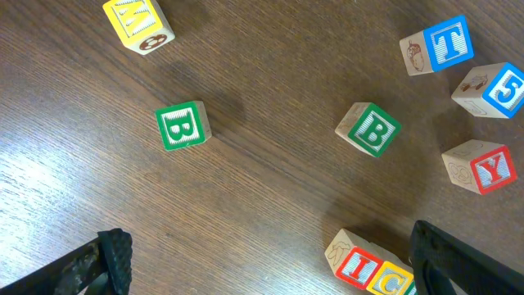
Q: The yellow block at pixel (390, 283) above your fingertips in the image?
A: no
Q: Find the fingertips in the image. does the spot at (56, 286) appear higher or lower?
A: lower
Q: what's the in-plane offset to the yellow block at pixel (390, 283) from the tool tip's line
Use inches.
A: 4 right, 5 down
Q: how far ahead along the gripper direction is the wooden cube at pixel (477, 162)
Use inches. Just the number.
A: 4
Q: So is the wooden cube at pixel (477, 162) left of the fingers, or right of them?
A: right
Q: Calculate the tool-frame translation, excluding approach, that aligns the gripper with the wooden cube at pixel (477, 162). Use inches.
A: 6 right, 1 down
